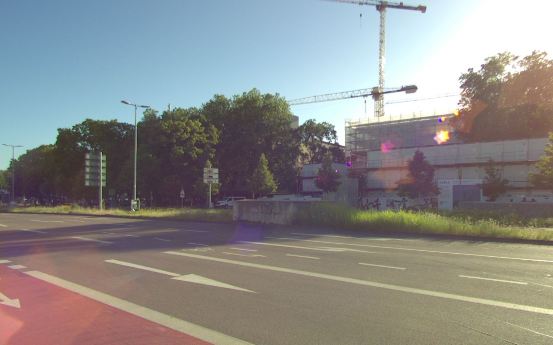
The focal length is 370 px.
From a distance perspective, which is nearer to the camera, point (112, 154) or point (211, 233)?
point (211, 233)

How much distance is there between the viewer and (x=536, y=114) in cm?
5053

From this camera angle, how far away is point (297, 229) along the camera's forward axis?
15700 millimetres

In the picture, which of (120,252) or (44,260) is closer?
(44,260)

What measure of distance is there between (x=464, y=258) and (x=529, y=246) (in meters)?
3.06

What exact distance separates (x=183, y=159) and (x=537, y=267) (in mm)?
64515

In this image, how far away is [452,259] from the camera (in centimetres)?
792

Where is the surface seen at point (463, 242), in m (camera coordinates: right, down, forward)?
(5.50, 2.00, 10.77)

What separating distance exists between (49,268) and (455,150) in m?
47.9

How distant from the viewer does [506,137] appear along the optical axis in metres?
49.1

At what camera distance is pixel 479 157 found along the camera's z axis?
44.9 metres

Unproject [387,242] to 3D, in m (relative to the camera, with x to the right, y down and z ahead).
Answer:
(3.31, 2.03, 10.87)

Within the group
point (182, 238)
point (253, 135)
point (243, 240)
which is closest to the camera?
point (243, 240)

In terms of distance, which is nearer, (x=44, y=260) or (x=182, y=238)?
(x=44, y=260)

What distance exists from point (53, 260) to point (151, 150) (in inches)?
2178

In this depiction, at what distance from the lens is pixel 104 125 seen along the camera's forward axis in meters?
75.5

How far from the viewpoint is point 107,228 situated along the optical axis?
711 inches

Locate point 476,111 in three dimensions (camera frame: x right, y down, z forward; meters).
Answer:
(30.10, -8.84, 55.88)

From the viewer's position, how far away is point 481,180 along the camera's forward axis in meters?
43.0

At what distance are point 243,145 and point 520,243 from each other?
65.5 meters

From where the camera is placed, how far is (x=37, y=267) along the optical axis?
7917 millimetres

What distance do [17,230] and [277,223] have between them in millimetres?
12702

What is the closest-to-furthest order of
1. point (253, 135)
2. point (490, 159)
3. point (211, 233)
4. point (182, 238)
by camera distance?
point (182, 238) → point (211, 233) → point (490, 159) → point (253, 135)
